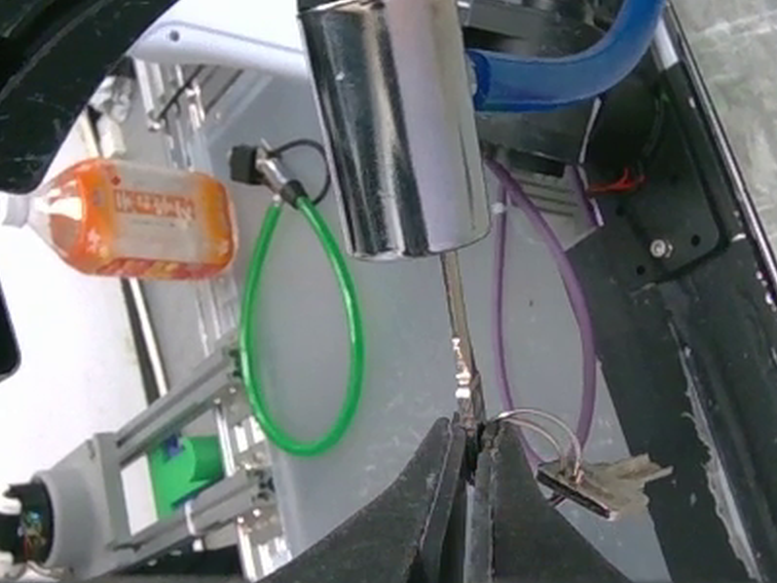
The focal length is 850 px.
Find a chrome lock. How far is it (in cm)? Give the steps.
Location: (390, 117)
Opposite edges: (312, 69), (463, 39)
Apparent size = sqrt((463 - 312)^2 + (69 - 39)^2) = 154 px
Actual size ≈ 2.4 cm
Depth = focal length * actual size / apparent size = 850 * 2.4 / 154 = 13.2 cm
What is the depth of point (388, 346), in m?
0.670
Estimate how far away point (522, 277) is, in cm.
57.7
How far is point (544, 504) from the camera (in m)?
0.099
